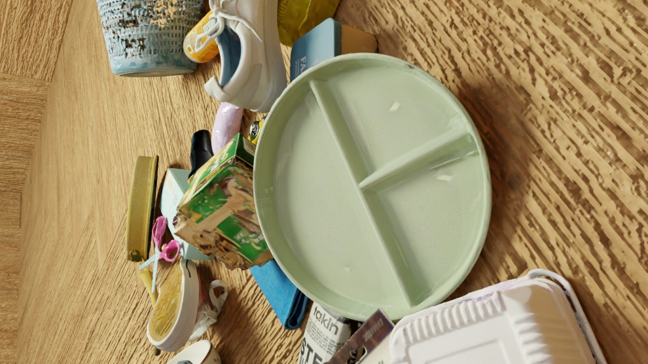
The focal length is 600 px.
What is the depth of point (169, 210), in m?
0.921
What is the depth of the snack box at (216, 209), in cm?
66.6
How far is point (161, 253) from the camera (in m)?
0.924
